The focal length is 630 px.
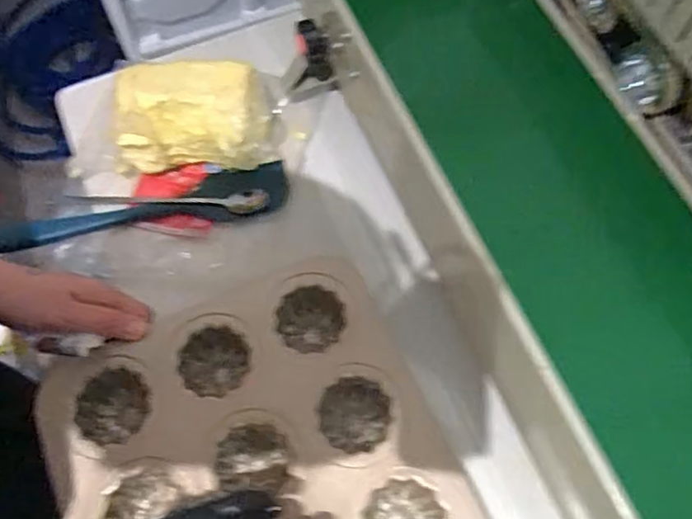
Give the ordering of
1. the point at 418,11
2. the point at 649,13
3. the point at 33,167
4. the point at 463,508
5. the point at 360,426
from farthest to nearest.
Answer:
1. the point at 33,167
2. the point at 418,11
3. the point at 360,426
4. the point at 463,508
5. the point at 649,13

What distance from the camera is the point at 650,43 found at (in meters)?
0.40

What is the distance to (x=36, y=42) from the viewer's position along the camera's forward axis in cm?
155.4

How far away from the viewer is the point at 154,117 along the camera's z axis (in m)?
0.53

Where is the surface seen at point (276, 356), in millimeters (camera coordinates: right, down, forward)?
(-52, 72, 467)

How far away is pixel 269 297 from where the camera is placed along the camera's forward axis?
486mm

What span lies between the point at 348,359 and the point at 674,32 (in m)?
0.30

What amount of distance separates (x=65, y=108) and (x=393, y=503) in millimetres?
467

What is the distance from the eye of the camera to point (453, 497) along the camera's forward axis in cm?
42.9

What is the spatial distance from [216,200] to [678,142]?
1.185 feet

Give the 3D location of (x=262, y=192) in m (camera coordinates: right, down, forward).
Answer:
(-0.073, -0.059, 0.545)

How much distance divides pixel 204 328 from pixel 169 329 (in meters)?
0.03

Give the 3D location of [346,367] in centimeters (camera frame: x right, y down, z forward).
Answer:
(0.1, 7.9, 46.3)

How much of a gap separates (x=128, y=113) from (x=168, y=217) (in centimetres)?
9.5

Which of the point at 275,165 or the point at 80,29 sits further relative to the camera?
the point at 80,29

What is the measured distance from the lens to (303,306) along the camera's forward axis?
1.698 feet

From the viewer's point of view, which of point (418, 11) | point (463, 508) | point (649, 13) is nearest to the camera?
point (649, 13)

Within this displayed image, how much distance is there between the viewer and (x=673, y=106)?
427 mm

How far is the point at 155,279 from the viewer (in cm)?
52.9

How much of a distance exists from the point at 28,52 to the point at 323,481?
1520mm

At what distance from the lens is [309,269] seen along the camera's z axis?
0.49 metres

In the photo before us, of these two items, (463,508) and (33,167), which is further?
(33,167)

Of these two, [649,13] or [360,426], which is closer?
[649,13]
